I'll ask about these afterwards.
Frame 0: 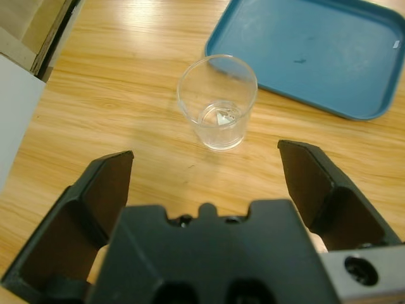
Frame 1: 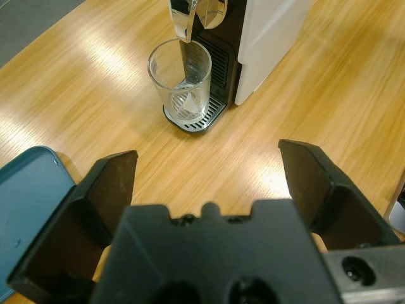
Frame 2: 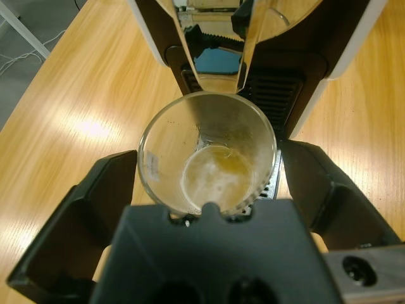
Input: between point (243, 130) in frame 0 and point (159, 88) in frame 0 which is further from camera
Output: point (159, 88) in frame 0
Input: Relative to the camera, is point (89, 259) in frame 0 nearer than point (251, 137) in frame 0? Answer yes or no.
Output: yes
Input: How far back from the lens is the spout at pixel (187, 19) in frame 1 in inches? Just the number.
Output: 6.4
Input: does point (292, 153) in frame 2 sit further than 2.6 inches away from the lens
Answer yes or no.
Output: yes
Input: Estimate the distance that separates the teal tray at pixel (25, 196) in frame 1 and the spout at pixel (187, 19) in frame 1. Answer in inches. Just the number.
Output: 13.0
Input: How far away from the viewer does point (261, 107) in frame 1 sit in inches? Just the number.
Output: 12.6
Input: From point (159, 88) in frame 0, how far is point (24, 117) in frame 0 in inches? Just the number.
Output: 10.9
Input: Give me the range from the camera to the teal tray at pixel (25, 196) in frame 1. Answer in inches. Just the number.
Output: 10.9
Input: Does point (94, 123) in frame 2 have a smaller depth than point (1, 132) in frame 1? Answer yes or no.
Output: yes
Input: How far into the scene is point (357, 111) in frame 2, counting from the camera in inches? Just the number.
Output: 8.0
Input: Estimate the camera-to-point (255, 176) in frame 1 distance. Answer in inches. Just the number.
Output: 11.3
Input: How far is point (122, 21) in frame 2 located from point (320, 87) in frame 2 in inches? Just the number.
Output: 14.4
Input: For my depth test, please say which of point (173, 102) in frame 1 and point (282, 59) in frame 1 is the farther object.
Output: point (282, 59) in frame 1
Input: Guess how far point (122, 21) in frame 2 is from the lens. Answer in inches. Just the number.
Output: 12.6
